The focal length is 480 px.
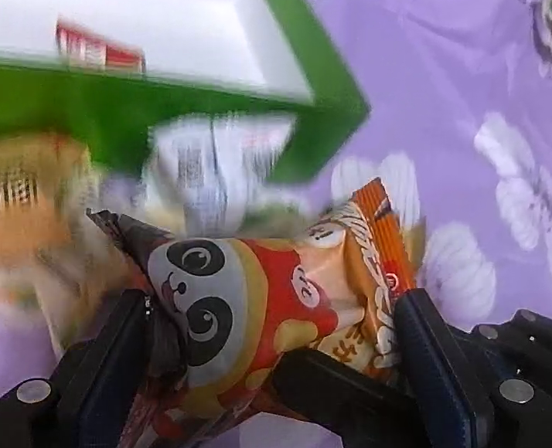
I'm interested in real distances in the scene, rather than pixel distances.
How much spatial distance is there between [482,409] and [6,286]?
0.170m

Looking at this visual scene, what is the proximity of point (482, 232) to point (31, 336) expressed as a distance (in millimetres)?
347

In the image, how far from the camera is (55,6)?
28.1cm

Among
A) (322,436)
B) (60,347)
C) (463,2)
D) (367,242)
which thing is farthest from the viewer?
(463,2)

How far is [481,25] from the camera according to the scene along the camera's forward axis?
58.5 cm

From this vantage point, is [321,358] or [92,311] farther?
[92,311]

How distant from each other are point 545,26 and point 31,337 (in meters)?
0.830

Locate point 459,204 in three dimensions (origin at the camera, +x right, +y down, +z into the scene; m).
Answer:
(0.157, -0.015, 0.386)

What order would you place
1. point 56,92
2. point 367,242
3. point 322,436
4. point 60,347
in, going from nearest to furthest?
point 367,242 → point 60,347 → point 56,92 → point 322,436

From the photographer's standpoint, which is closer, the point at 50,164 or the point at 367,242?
the point at 367,242

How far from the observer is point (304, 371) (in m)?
0.102

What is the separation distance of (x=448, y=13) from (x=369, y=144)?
0.340m

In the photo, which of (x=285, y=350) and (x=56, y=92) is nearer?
(x=285, y=350)

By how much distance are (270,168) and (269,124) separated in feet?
0.065

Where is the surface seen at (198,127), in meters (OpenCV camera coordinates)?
(-0.031, -0.038, 0.186)

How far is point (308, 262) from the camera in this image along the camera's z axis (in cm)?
11.4

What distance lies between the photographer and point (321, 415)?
10.3cm

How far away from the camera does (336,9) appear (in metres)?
0.467

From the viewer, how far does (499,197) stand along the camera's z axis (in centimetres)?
42.9

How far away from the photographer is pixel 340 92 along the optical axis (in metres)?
0.277

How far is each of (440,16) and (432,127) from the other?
9.51 inches

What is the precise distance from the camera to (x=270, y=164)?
215 mm

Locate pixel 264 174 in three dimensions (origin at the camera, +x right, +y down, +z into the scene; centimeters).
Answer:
(-0.5, -2.2, 21.3)
